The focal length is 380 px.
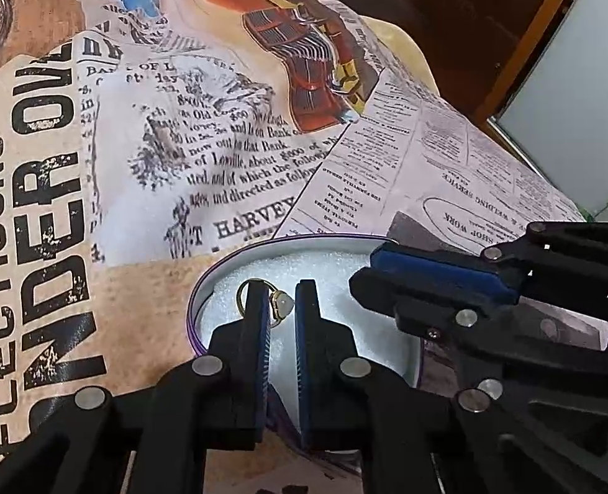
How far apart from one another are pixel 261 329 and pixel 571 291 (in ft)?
0.36

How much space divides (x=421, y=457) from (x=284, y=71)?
27.5cm

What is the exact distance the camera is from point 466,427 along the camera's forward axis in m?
0.06

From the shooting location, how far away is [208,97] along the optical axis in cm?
23.4

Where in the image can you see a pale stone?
[278, 306]

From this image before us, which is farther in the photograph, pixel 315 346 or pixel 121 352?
pixel 121 352

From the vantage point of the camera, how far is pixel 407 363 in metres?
0.16

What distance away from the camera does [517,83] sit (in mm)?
1008

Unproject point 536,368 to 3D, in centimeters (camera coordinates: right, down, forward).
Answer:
(6.3, 3.5, 8.7)

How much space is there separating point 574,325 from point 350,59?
0.998 feet

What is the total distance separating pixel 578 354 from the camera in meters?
0.09

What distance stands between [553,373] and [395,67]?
350mm

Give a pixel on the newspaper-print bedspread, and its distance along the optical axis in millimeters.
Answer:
[36, 182], 167 millimeters

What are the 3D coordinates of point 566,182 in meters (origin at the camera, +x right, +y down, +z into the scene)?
(0.867, -0.179, 1.028)

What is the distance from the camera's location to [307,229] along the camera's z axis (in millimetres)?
210

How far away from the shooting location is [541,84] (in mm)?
946

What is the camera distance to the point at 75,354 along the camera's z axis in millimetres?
133

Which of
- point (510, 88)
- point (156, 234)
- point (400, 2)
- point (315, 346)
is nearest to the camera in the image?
point (315, 346)

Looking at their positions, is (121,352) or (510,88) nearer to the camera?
(121,352)
